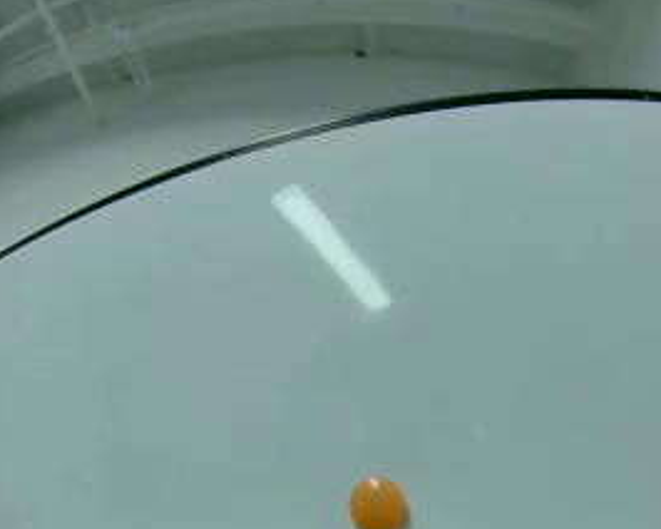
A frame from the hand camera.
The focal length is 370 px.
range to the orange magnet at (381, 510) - 162 mm
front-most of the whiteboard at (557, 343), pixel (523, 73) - the whiteboard at (557, 343)
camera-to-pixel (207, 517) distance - 188 mm
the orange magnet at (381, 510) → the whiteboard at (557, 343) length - 140 mm
